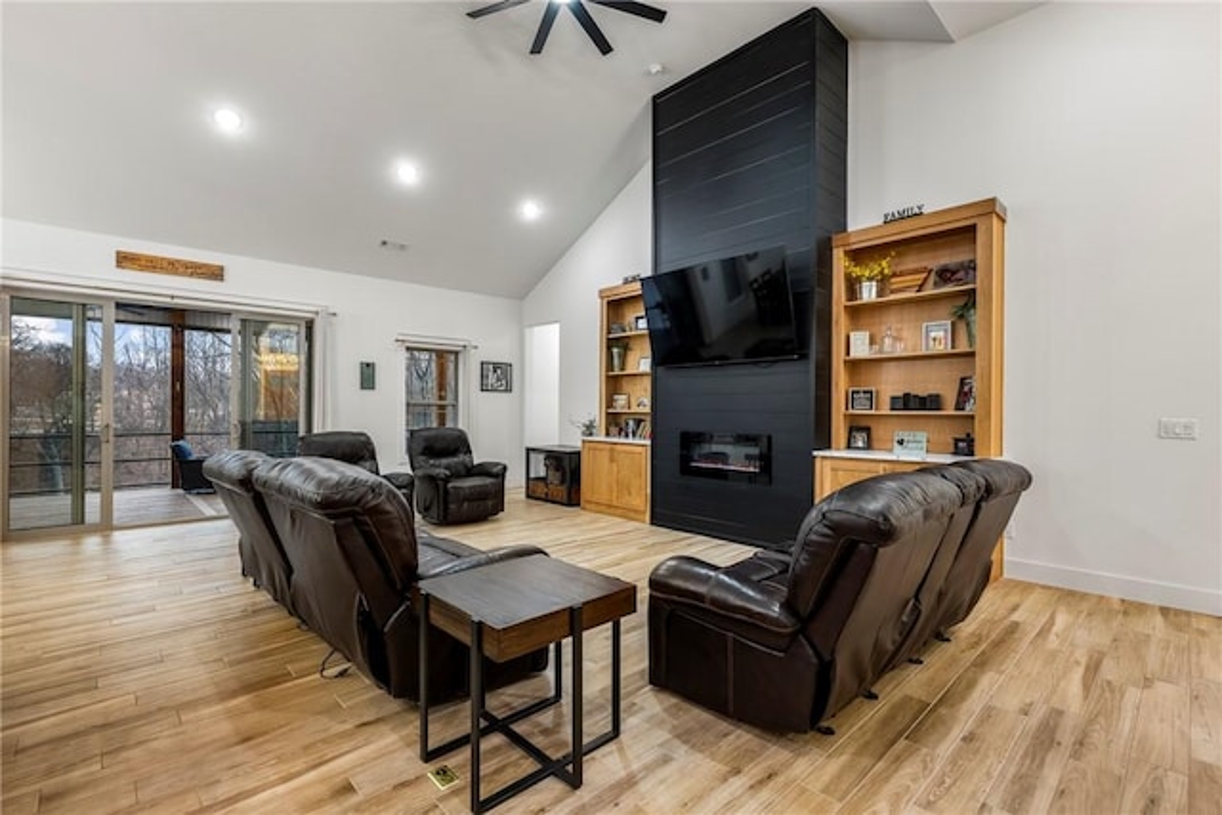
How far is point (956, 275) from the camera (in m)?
4.39
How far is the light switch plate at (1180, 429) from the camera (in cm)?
353.1
